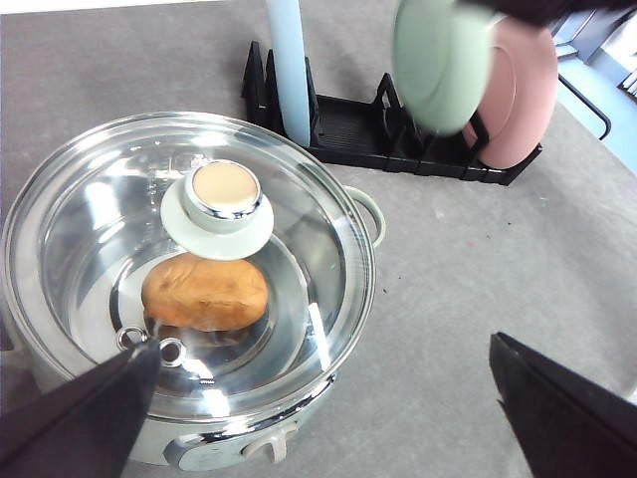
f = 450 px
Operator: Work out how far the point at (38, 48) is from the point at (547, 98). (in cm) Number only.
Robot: 61.2
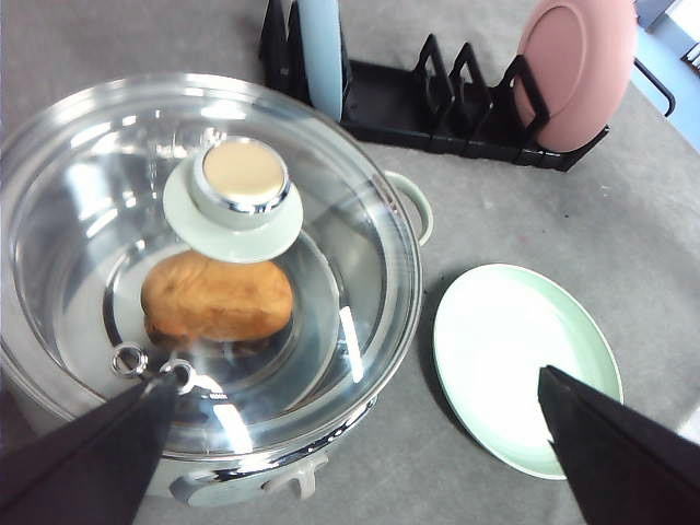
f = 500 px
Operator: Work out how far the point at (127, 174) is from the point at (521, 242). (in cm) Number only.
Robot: 42.0
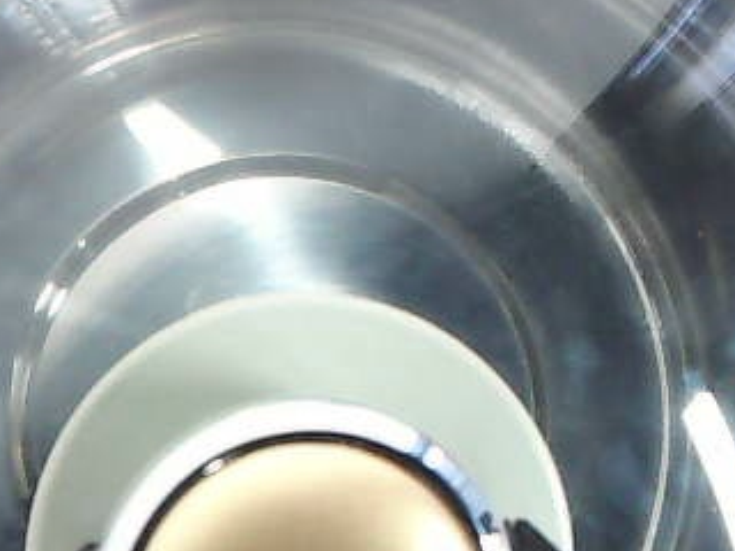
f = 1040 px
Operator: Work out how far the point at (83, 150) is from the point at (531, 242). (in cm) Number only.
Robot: 11.3
